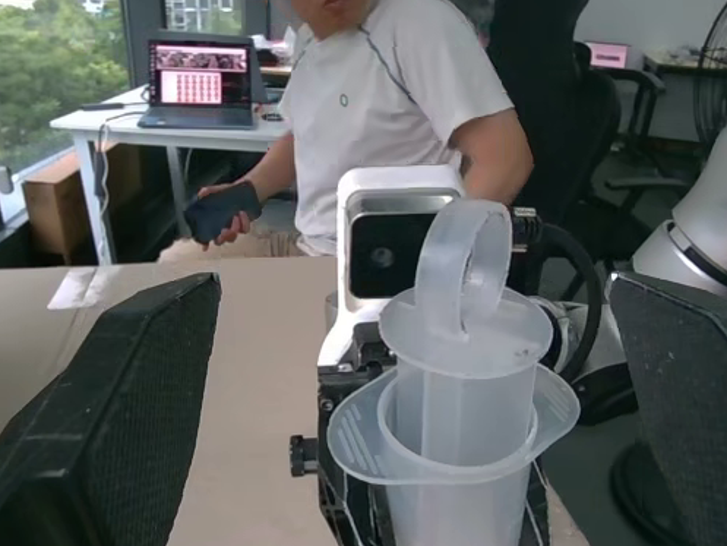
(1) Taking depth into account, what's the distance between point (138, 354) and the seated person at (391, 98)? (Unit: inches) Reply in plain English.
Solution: My estimate is 34.4 in.
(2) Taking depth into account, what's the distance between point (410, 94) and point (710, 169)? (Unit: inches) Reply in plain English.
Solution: My estimate is 24.1 in.
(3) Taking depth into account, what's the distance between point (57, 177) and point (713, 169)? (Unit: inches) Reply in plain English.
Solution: My estimate is 52.4 in.
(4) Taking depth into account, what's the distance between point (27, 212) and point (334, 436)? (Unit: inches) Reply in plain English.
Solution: My estimate is 55.1 in.
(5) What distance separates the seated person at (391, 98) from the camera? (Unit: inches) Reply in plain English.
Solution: 35.2 in, roughly.
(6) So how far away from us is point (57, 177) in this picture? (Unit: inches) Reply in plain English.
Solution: 51.3 in or so.
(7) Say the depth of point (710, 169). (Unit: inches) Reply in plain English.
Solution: Point (710, 169) sits about 13.1 in away.
